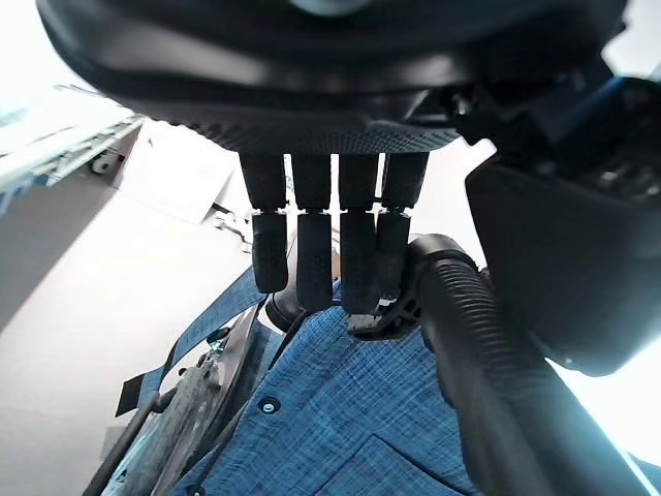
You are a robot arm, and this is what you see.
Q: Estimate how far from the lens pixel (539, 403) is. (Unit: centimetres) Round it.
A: 6 cm
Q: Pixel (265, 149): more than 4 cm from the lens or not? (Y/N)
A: Y
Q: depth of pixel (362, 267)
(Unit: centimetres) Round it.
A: 12 cm
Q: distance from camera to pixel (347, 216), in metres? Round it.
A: 0.12 m
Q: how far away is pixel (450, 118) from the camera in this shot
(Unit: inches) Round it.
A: 3 in
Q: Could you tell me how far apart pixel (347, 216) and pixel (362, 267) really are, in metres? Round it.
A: 0.02 m
